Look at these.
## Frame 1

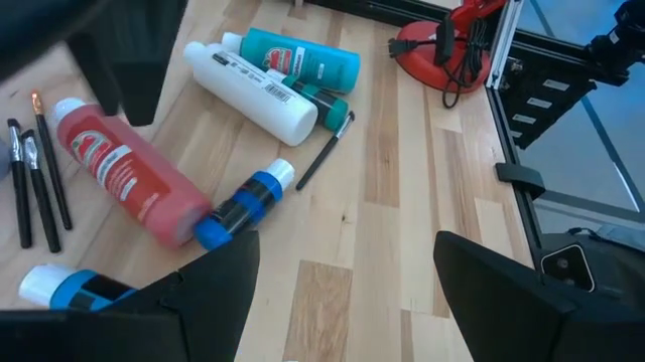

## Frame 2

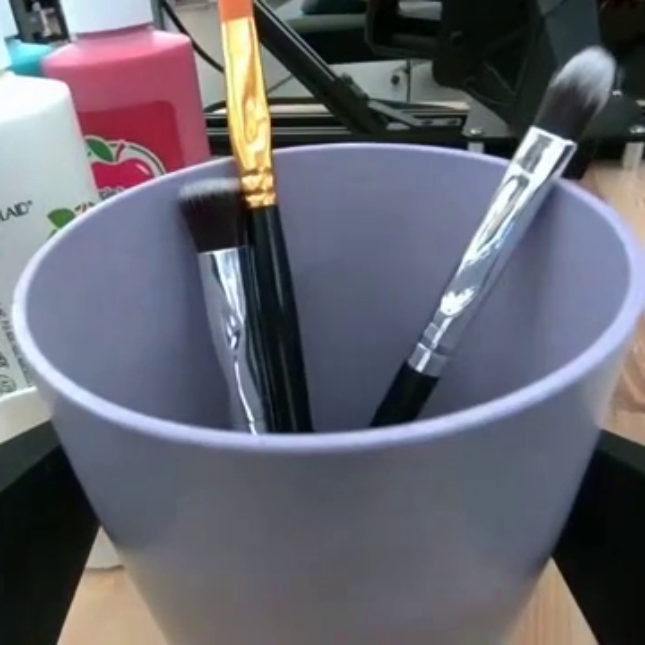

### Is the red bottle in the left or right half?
left

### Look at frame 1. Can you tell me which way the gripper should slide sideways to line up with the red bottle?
left

